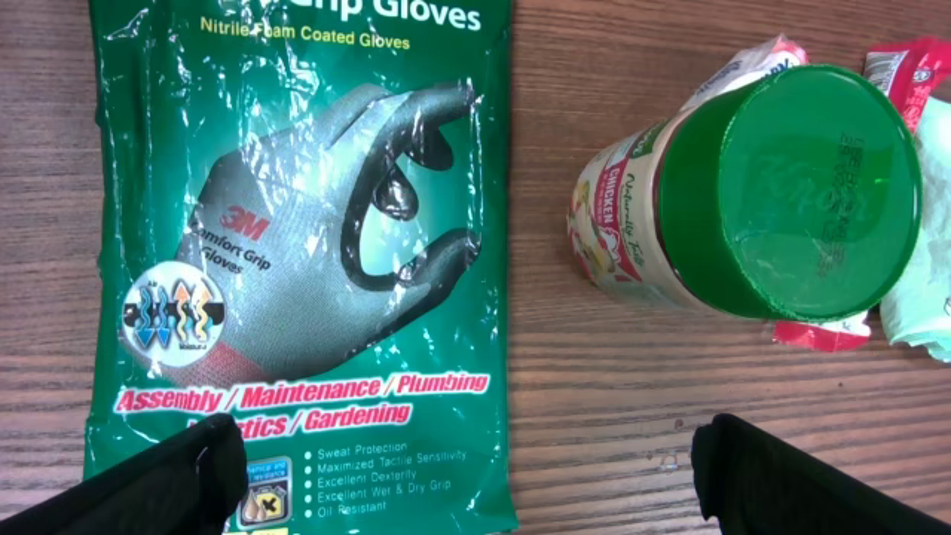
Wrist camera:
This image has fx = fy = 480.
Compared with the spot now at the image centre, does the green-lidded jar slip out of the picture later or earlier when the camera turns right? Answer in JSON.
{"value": "later"}
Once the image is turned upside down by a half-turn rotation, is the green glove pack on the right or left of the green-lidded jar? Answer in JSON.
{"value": "right"}
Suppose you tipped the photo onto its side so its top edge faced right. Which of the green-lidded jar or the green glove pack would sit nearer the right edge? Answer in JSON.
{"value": "the green glove pack"}
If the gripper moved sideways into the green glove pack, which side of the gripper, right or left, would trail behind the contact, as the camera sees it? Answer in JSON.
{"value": "right"}
